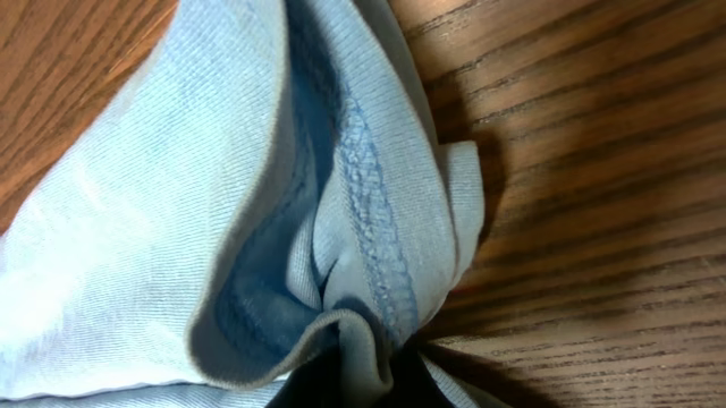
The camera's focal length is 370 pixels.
Find the real distance, not the image one, between the point at (167, 360) and the point at (354, 234). No need to be exact. Answer in a sentence. In the real scene, the point at (167, 360) and the point at (354, 234) are separated by 0.09 m, point to point.
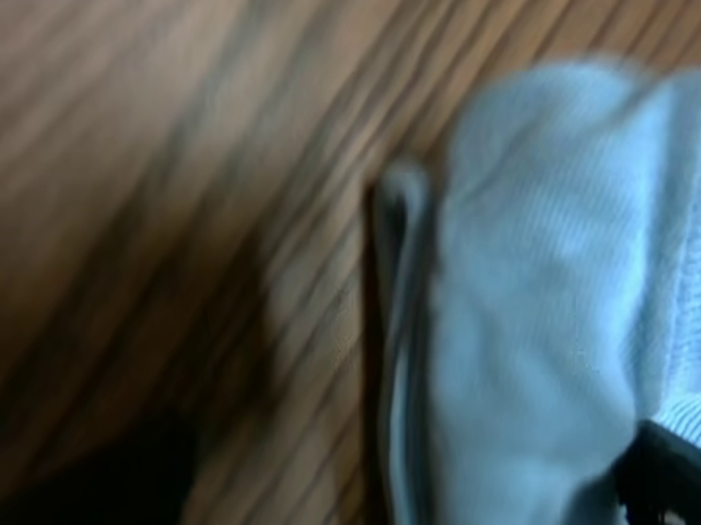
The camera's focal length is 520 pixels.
Find the real distance, not the image one, between the point at (350, 225) and the point at (359, 60). No need to be exact. Answer in a sentence. In the real scene, the point at (350, 225) and the point at (359, 60) are separated by 0.03 m, point to point.
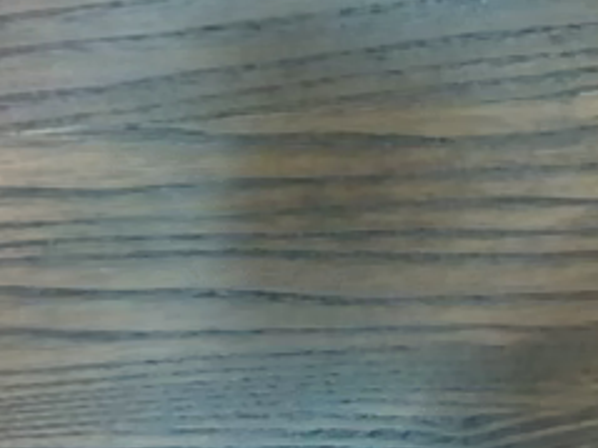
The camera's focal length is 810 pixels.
Find the real distance, not the image one, between the point at (589, 161) and the point at (138, 431). No need to be exact. Answer in a sentence. In the real scene, the point at (589, 161) and the point at (138, 431) are separated by 0.12 m, point to point.
